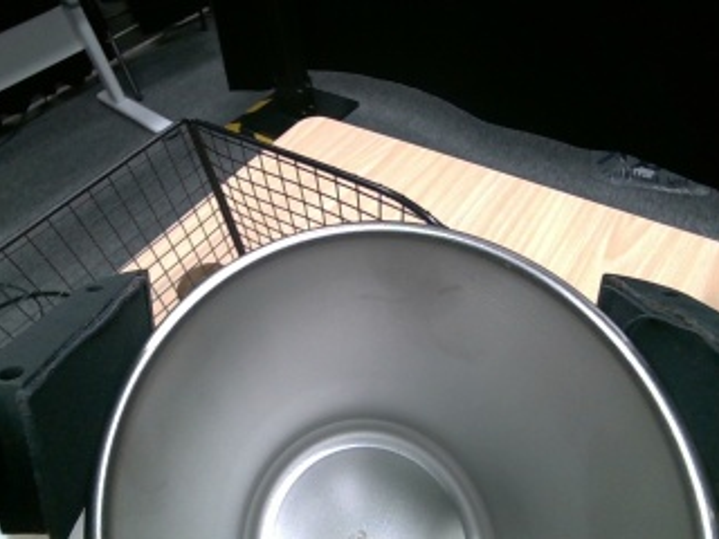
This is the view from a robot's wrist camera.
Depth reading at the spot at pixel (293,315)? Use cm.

8.4

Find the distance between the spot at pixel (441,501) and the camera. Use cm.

9.2

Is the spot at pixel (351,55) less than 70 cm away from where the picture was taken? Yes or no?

No

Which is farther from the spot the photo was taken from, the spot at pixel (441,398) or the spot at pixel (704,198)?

spot at pixel (704,198)

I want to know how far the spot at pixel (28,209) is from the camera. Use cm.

152.1

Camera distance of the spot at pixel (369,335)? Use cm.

8.9

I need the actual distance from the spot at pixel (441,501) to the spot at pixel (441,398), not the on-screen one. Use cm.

2.0

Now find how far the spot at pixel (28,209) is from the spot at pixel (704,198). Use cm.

195.9

